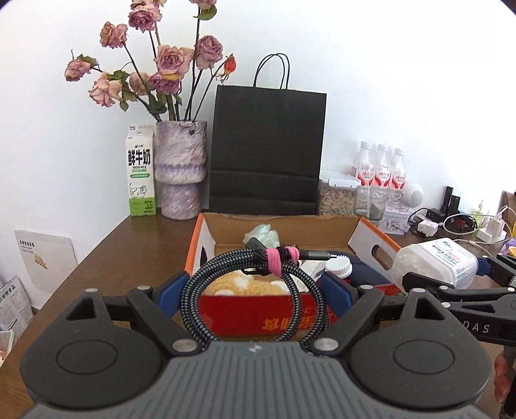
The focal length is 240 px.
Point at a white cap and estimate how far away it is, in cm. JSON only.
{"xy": [341, 267], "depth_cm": 32.5}
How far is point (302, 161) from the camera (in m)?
0.540
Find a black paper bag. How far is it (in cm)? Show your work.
Position in the image: (267, 133)
Edge pixels: (212, 147), (321, 155)
Span in pixels = √((321 − 212)² + (155 − 147)²) = 109 px
Real span ≈ 25.1 cm
Depth = focal length × real span / span in pixels = 240 × 25.1 / 109 = 55.3 cm
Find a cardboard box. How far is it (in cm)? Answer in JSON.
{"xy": [138, 143], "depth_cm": 52.7}
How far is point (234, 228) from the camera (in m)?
0.455
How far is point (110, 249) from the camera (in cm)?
42.1
